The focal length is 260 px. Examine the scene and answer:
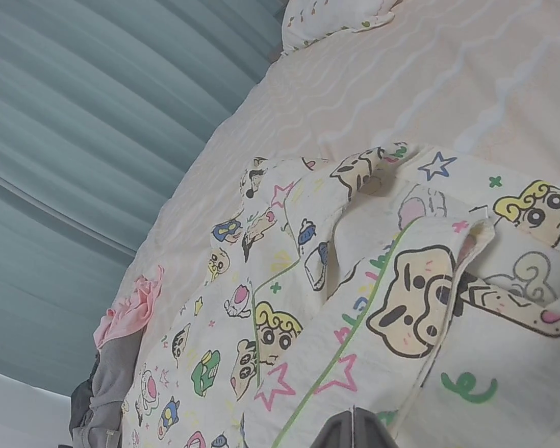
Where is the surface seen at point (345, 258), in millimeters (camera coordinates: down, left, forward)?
(20, -38, 153)

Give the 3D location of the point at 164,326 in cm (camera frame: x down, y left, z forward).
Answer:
(16.2, 20.0, 41.6)

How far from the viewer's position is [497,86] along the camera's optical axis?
14.6 centimetres

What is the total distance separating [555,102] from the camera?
0.103 meters

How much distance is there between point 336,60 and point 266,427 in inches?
21.74

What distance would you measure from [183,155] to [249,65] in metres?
0.593

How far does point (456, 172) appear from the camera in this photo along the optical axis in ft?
0.455

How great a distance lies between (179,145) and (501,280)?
1533 millimetres

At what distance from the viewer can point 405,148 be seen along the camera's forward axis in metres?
0.170

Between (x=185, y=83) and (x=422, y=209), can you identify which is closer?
(x=422, y=209)

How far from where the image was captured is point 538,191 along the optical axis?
0.301ft

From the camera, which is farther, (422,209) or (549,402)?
(422,209)

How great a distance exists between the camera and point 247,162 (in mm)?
505

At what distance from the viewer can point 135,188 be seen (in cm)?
142.7

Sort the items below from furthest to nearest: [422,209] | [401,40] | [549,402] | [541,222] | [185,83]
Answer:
[185,83]
[401,40]
[422,209]
[541,222]
[549,402]

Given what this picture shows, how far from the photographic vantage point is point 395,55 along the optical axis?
0.300 metres

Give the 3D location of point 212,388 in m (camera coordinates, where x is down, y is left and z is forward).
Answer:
(0.141, 0.066, 0.208)

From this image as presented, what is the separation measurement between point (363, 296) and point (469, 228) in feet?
0.177

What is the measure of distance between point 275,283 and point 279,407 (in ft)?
0.301

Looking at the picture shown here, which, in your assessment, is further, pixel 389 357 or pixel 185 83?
pixel 185 83

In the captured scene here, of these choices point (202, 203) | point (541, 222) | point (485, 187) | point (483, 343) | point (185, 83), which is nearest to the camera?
point (483, 343)

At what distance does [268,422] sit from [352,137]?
0.252 m

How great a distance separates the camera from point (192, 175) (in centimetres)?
102.9
